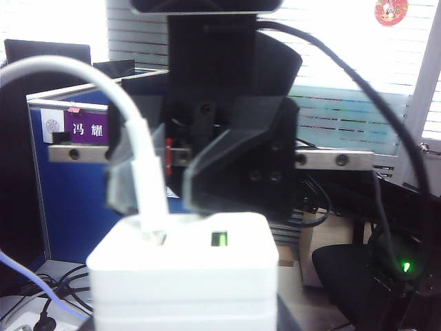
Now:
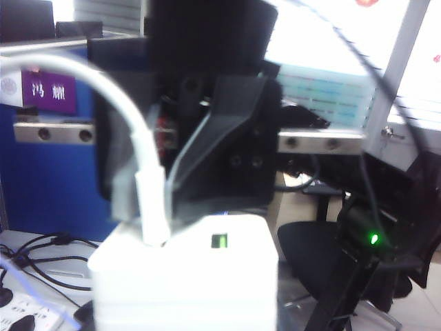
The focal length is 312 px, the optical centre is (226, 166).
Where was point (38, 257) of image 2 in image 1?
[78, 286]
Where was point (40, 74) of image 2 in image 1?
[81, 114]
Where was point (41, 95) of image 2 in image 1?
[81, 133]
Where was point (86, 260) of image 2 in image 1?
hidden
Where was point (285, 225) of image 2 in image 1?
[320, 249]
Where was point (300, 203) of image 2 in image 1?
[334, 226]
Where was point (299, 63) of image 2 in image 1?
[324, 85]
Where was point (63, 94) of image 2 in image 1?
[100, 131]
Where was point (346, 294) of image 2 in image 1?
[383, 326]
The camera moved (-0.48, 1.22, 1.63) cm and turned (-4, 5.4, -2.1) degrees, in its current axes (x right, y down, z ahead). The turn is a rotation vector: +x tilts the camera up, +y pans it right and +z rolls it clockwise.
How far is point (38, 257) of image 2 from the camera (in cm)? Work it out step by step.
Same point in image 1: (78, 286)
Lens distortion: small
With the camera's turn undone = (78, 286) rotated by (4, -5.4, 2.1) degrees = (40, 261)
Disparity in y = 261 - 257 = 4 px, too small to triangulate
Estimated depth: about 77.5 cm
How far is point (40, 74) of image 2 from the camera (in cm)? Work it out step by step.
Same point in image 1: (81, 114)
Lens distortion: small
With the camera's turn undone = (81, 114) rotated by (4, -5.4, 2.1) degrees = (43, 82)
Disparity in y = 82 - 74 = 8 px, too small to triangulate
Estimated depth: about 67.9 cm
